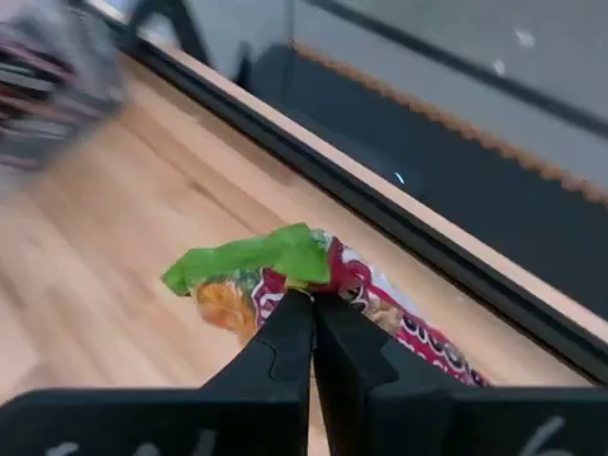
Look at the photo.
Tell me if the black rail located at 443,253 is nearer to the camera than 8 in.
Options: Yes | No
No
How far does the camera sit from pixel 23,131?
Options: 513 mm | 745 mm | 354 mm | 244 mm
354 mm
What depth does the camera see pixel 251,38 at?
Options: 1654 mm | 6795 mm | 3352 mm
1654 mm
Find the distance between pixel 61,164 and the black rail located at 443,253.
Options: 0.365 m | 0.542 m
0.365 m
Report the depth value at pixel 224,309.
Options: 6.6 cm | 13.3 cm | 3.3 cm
13.3 cm
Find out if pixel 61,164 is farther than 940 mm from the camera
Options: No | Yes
No
